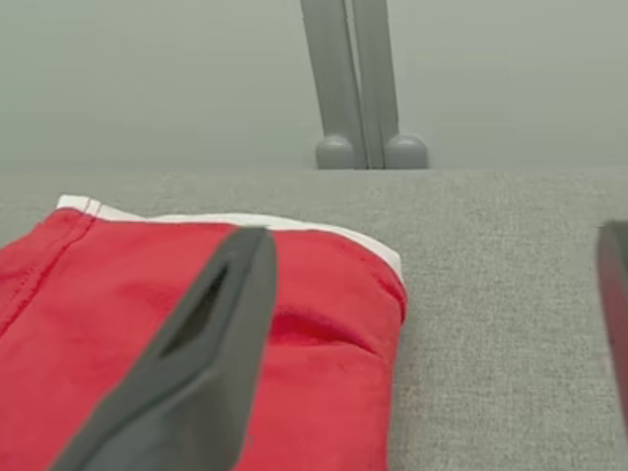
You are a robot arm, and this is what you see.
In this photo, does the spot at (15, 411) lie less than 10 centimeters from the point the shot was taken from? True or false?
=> False
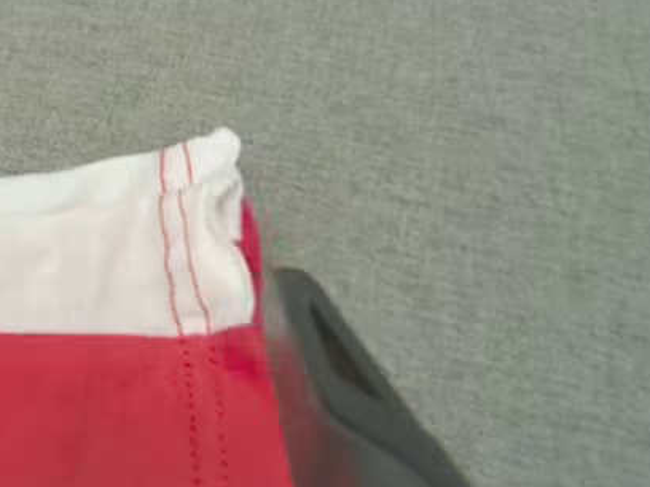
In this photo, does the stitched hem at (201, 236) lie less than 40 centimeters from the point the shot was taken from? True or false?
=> True
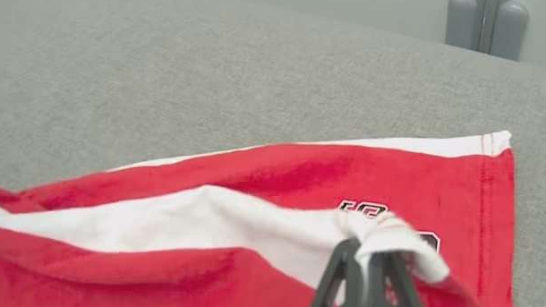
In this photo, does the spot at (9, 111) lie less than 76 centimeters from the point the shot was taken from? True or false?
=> True
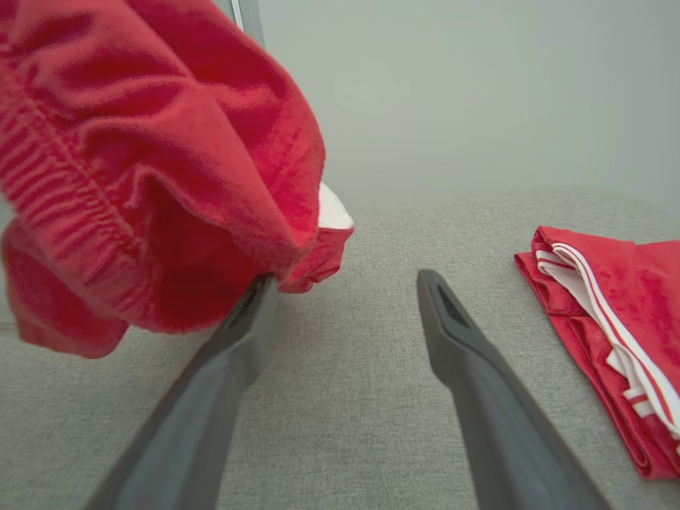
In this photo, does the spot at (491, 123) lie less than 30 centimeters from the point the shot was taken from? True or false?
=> False
